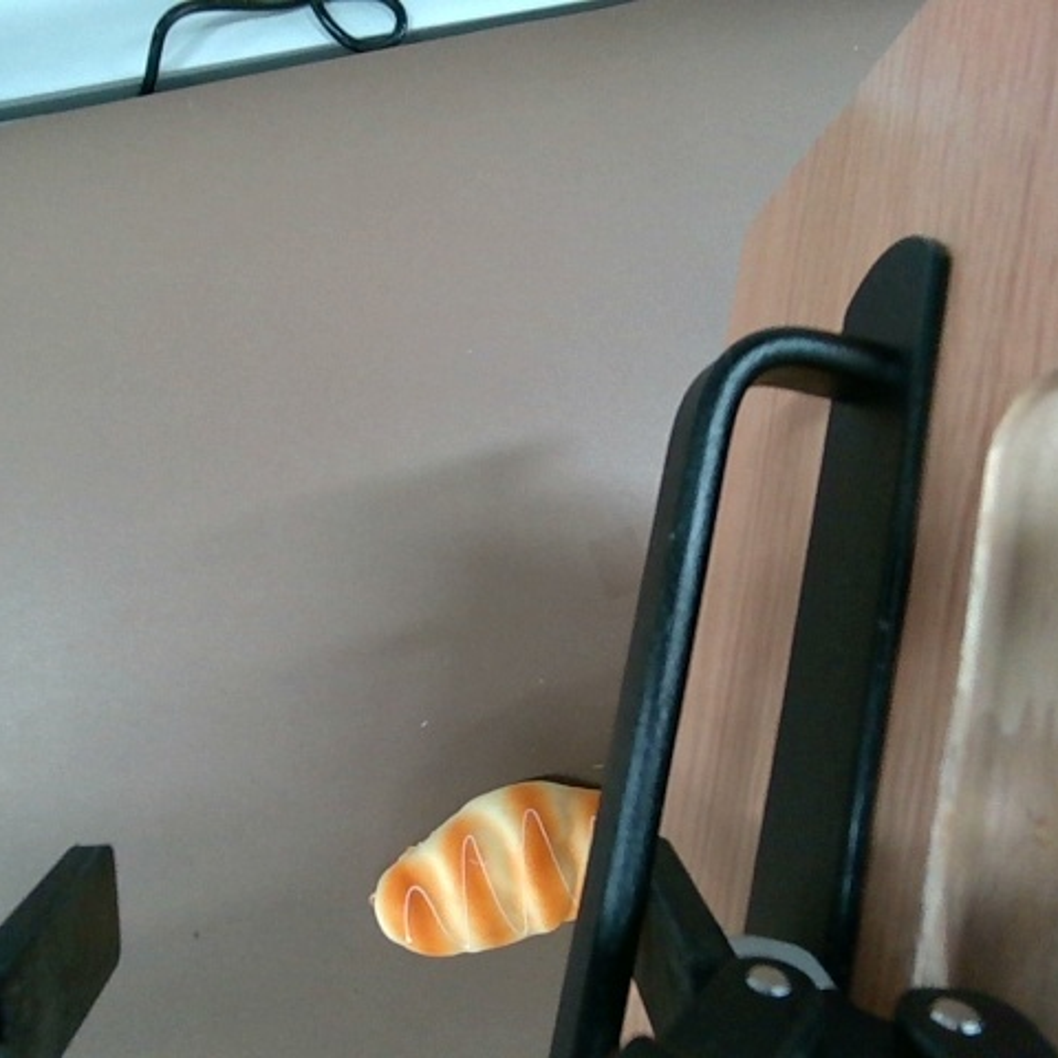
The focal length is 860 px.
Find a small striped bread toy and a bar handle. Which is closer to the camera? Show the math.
Small striped bread toy: at (488, 867), depth ≈ 35.0 cm
Bar handle: at (666, 664), depth ≈ 13.0 cm
Comparison: 13.0 < 35.0
Answer: bar handle
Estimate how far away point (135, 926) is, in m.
0.370
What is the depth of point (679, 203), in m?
0.423
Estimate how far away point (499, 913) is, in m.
0.348
